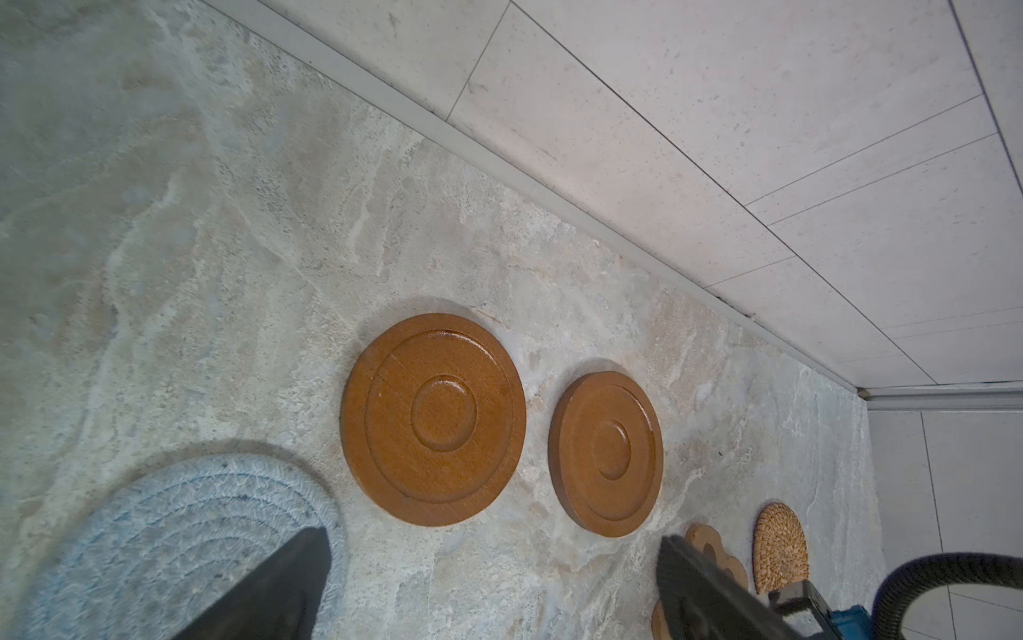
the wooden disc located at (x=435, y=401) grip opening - 10.9 cm
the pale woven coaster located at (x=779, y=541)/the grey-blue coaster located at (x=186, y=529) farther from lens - The pale woven coaster
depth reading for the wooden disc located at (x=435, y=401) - 20.6 cm
